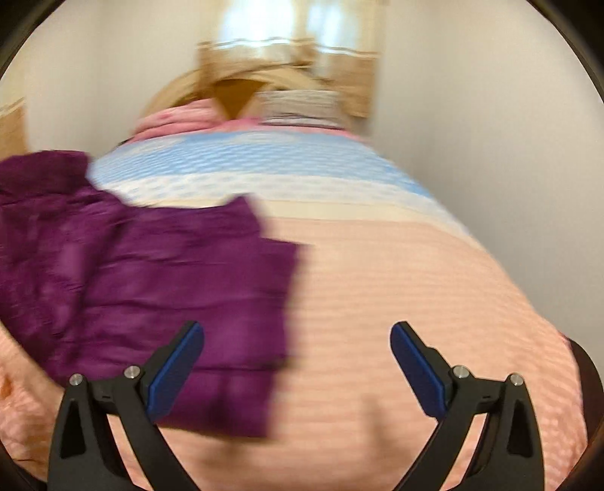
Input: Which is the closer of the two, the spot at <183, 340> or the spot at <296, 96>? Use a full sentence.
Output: Looking at the spot at <183, 340> and the spot at <296, 96>, what sits nearer the lens is the spot at <183, 340>.
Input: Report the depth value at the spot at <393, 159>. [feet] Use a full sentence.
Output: The camera is separated from the spot at <393, 159> by 5.8 feet.
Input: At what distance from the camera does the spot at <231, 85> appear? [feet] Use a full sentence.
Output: The depth of the spot at <231, 85> is 4.5 feet.
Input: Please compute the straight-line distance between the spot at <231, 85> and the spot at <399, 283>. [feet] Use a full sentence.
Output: The real-world distance between the spot at <231, 85> and the spot at <399, 283> is approximately 6.0 feet.
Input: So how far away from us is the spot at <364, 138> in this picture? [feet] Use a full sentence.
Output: The spot at <364, 138> is at a depth of 5.5 feet.
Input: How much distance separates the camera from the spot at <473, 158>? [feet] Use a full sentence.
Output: Looking through the camera, the spot at <473, 158> is about 3.3 feet away.
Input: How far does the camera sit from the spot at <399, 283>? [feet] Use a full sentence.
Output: Measured from the camera, the spot at <399, 283> is 0.9 feet away.
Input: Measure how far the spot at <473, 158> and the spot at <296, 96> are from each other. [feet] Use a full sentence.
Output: The Euclidean distance from the spot at <473, 158> to the spot at <296, 96> measures 4.2 feet.
